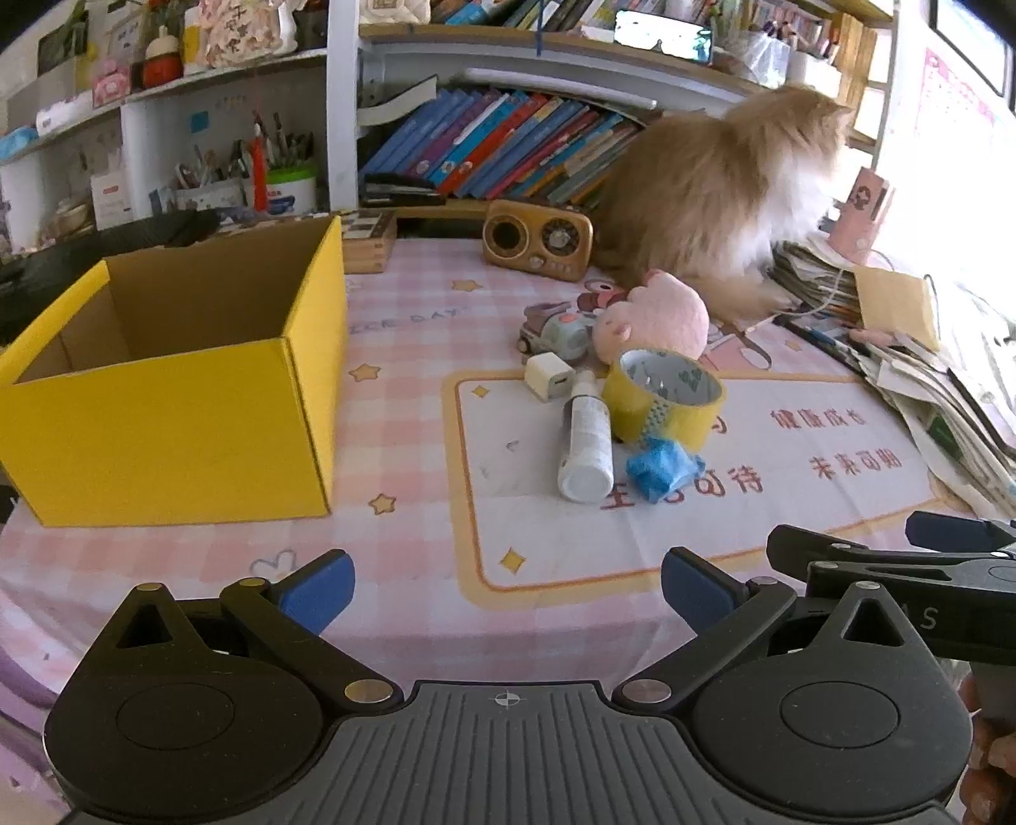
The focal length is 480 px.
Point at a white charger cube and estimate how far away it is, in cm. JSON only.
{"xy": [550, 376], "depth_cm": 34.7}
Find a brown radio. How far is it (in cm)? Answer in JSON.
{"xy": [537, 240], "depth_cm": 52.5}
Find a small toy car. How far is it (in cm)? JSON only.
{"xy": [556, 330], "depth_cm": 37.9}
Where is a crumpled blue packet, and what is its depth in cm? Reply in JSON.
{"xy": [664, 469], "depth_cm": 28.2}
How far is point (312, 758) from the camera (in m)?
0.04
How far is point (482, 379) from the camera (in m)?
0.38
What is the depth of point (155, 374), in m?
0.17
